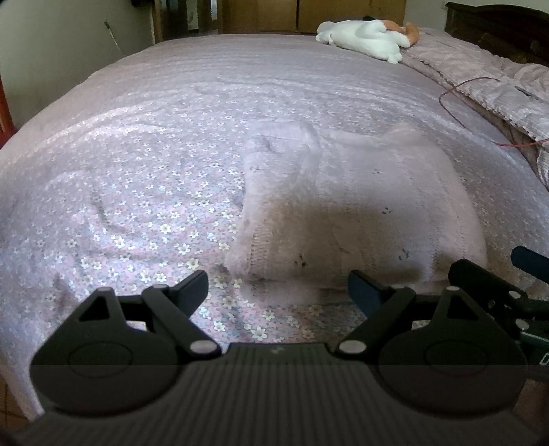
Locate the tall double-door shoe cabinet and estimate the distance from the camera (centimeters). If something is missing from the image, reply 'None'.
None
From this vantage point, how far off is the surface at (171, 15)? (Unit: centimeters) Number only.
233.7
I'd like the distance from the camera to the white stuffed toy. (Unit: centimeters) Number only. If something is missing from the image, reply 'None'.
85.9
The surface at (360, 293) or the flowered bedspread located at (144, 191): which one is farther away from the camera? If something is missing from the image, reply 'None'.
flowered bedspread located at (144, 191)
